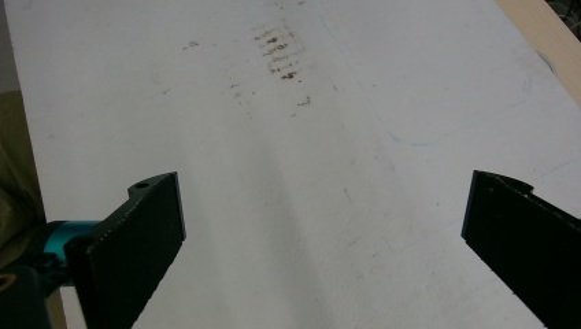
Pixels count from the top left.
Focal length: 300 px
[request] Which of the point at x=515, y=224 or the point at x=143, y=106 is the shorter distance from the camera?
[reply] The point at x=515, y=224
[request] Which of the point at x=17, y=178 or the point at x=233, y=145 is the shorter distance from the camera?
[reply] The point at x=233, y=145
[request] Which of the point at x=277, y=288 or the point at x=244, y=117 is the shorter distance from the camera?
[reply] The point at x=277, y=288
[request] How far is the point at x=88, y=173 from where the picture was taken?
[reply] Approximately 254mm
